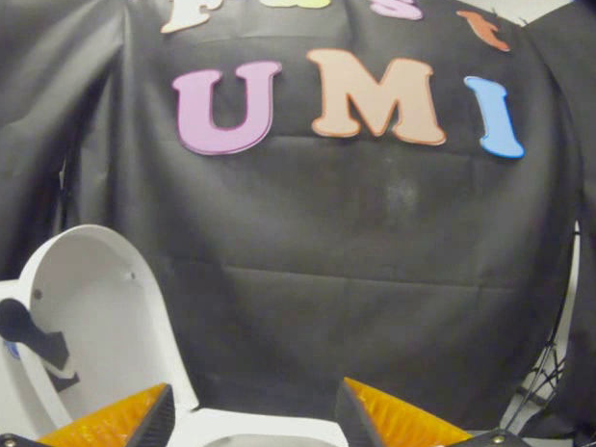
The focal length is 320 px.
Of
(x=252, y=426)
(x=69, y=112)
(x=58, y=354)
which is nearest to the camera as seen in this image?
(x=58, y=354)

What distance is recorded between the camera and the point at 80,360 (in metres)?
0.315

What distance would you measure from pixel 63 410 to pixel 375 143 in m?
0.857

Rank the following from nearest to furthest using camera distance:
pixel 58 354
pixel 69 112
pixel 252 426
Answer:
pixel 58 354
pixel 252 426
pixel 69 112

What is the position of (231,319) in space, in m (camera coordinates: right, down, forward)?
(-0.168, 0.278, 0.756)

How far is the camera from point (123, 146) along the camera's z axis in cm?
80.8

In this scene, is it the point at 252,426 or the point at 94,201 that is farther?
the point at 94,201

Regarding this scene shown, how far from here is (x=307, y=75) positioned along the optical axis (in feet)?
2.593

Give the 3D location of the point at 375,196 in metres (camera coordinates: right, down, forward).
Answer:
(0.193, -0.081, 0.767)

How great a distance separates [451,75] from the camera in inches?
30.71

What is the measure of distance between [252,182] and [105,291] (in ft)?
1.573

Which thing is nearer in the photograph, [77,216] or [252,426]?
[252,426]

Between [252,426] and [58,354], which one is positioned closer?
[58,354]

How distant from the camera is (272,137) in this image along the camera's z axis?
80.1 cm

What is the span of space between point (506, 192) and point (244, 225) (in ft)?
2.413

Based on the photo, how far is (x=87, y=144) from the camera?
2.420 feet

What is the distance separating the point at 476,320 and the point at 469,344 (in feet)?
0.258

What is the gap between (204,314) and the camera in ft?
2.500

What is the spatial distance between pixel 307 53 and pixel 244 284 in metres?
0.768

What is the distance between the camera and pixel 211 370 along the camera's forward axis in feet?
2.452

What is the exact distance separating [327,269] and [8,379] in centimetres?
68.8

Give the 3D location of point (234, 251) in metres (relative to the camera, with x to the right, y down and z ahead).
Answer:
(-0.158, 0.080, 0.774)

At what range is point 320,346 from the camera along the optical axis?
0.734m
